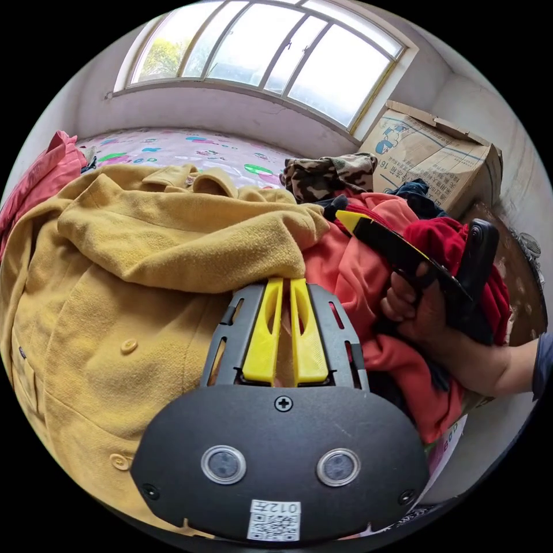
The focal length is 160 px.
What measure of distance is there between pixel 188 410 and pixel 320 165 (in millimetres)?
502

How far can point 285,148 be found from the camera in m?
1.240

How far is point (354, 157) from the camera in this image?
37.9 cm

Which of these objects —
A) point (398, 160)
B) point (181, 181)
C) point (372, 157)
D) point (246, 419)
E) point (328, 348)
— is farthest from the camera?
point (398, 160)

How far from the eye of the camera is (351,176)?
344 mm

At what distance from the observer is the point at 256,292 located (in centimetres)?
10.4

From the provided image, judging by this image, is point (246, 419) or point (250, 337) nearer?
point (246, 419)

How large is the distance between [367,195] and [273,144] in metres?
1.389

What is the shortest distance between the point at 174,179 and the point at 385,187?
4.024 ft

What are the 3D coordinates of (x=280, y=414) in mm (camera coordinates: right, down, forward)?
(1, 46, 42)

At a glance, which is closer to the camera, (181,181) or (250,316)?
(250,316)

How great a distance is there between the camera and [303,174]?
40.5 centimetres

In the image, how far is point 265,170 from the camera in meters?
0.621

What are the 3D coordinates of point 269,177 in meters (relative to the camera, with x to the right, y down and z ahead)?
(-0.028, -0.393, 0.577)

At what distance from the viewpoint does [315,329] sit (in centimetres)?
8.2

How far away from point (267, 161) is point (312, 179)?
50.5cm

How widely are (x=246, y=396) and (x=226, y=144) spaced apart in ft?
3.828

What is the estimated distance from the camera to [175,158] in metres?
0.447

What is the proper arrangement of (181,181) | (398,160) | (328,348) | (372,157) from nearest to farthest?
(328,348) < (181,181) < (372,157) < (398,160)

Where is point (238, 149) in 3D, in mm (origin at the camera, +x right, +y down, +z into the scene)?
(-220, -734, 756)

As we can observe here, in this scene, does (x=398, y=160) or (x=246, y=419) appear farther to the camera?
(x=398, y=160)

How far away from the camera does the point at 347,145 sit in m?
1.204

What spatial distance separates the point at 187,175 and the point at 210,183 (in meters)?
0.132
